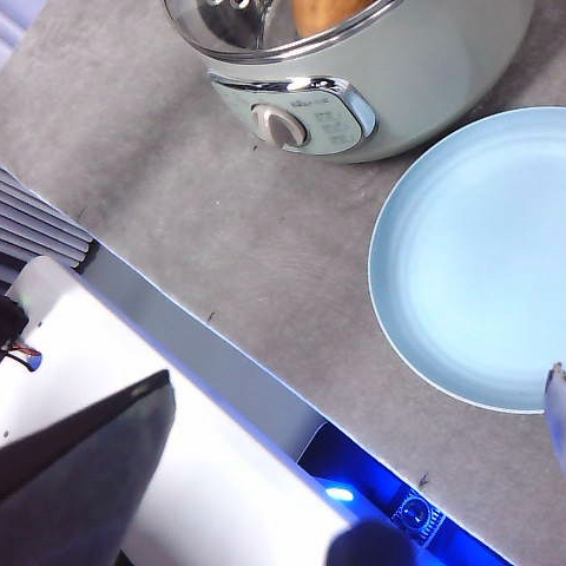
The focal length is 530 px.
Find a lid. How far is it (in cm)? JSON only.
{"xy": [230, 30], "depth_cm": 37.9}
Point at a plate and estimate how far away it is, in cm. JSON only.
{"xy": [539, 241], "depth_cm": 34.6}
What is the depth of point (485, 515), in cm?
31.2
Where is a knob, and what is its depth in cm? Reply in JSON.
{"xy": [277, 126], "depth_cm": 35.1}
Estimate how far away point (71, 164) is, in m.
0.58
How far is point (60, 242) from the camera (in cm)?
155.8
